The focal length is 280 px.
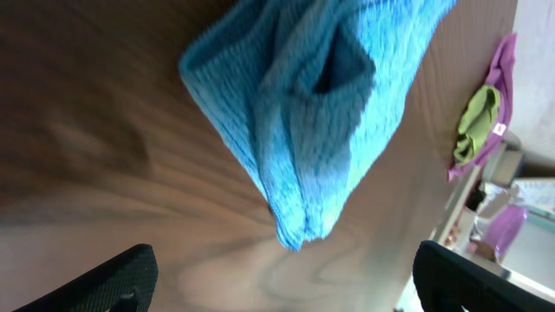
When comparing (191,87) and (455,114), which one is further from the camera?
(455,114)

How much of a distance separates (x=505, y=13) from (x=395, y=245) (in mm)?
468

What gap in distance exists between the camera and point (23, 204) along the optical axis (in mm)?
95

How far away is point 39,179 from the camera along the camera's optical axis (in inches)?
3.75

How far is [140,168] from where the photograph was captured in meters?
0.120

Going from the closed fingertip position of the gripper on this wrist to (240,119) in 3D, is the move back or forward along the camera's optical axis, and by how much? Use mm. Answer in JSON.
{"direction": "forward", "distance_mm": 24}

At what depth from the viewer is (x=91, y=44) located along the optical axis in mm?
92

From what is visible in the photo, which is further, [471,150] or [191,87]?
[471,150]

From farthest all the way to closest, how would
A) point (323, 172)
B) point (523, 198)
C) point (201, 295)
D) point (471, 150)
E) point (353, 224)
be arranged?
point (523, 198)
point (471, 150)
point (353, 224)
point (201, 295)
point (323, 172)

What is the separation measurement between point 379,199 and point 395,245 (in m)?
0.235

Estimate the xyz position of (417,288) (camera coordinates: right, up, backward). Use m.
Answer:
(0.042, -0.040, -0.084)

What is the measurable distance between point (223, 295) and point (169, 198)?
101 mm

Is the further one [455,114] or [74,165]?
[455,114]

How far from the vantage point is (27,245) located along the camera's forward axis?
0.328 feet

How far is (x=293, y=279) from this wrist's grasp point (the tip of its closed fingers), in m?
0.194

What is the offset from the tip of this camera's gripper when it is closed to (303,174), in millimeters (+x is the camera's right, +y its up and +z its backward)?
(11, 26, -26)

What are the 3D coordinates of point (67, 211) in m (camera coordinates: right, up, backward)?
(-0.080, -0.021, -0.105)

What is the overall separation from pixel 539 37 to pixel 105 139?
858mm

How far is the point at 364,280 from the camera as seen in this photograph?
1.550 ft

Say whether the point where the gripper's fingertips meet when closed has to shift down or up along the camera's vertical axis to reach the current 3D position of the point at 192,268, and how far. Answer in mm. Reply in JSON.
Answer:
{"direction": "down", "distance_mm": 32}

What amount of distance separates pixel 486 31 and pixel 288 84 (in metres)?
0.514

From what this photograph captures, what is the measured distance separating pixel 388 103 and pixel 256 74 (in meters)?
0.075

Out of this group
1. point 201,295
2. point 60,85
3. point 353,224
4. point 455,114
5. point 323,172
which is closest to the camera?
point 60,85

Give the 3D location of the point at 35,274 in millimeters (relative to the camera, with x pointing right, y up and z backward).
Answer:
(-92, -45, -105)

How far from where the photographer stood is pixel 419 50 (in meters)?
0.141

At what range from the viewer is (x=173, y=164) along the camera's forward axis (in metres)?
0.131

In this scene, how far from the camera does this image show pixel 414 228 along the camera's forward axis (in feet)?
2.053
